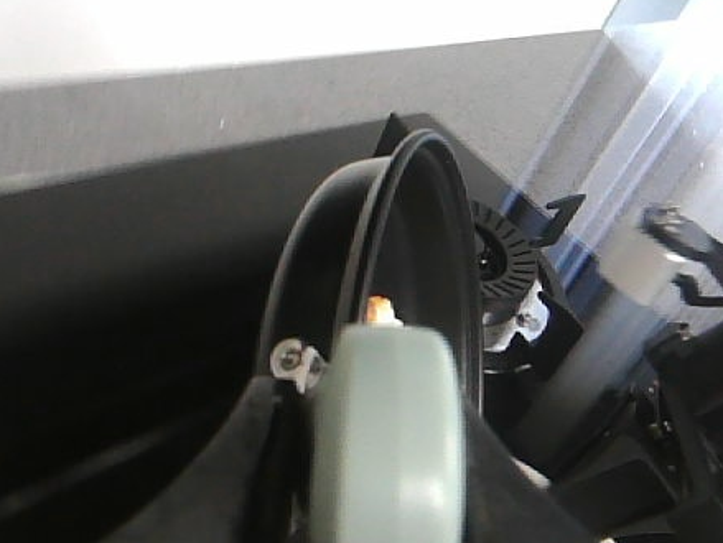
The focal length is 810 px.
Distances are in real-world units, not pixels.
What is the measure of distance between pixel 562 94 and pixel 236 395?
61.3cm

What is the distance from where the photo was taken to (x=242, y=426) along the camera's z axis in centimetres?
10.5

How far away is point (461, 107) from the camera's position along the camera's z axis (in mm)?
794

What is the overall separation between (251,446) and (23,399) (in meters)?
0.336

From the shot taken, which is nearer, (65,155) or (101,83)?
(65,155)

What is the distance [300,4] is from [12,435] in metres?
0.447

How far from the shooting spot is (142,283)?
479mm

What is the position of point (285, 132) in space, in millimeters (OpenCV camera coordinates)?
(-62, -114, 657)

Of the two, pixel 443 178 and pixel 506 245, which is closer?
pixel 443 178

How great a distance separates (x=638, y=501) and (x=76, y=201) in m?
0.375

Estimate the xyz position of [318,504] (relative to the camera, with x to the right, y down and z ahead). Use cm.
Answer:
(-0.5, 2.6, 9.1)

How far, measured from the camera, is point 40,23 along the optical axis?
1.776 ft

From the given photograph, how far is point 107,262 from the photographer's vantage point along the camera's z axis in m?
0.483

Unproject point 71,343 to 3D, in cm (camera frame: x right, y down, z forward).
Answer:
(-15.3, 3.8, 42.9)

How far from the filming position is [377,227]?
0.172 meters

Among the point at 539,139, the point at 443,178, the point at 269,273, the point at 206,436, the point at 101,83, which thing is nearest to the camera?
the point at 443,178

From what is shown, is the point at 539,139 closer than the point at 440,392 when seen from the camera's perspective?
No

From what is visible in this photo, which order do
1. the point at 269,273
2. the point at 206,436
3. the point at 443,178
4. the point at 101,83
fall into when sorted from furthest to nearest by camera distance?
1. the point at 101,83
2. the point at 269,273
3. the point at 206,436
4. the point at 443,178

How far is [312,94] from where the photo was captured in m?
0.717

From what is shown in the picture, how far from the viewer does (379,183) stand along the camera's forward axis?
181 millimetres

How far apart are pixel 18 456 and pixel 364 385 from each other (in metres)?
0.325

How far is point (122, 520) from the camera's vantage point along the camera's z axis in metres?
0.363

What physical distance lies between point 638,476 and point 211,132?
1.395 feet
